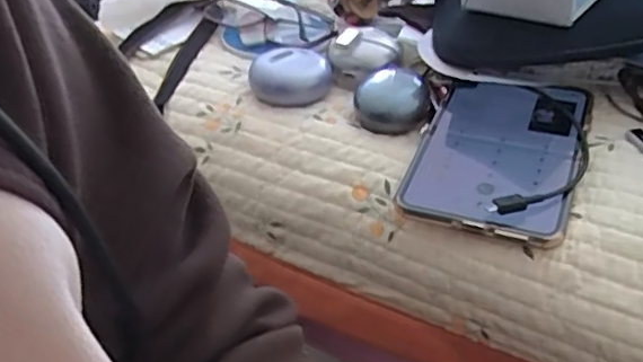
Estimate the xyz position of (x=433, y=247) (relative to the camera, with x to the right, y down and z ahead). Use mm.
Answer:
(66, 39, 387)

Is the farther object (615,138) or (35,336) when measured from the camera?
(615,138)

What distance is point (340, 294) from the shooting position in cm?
44.3

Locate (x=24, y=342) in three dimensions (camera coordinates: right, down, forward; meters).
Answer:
(-0.080, 0.044, 0.186)

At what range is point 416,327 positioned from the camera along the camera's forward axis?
0.419 meters

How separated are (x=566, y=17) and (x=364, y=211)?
0.185 meters

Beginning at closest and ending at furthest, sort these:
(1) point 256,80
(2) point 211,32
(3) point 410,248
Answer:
(3) point 410,248 < (1) point 256,80 < (2) point 211,32

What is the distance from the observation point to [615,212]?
36.1 cm

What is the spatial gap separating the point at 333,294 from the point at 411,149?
0.361 feet

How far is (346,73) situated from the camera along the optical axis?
1.685 feet

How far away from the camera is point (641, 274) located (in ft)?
1.092

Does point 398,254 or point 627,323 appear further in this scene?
point 398,254

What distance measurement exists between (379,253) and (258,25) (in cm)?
25.1

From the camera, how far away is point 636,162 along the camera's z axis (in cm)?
39.2

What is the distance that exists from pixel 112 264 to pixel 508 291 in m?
0.221

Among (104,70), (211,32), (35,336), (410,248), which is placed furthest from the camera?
(211,32)

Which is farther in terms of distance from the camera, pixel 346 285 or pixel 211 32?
pixel 211 32

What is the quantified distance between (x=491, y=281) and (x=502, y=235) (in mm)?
28

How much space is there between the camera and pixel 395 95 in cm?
47.0

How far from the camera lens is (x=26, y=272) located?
0.182 meters

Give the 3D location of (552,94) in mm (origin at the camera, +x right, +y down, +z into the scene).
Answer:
(158, -60, 449)

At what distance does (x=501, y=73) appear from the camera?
45.9 centimetres

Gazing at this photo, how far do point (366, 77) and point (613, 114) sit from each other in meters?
0.179
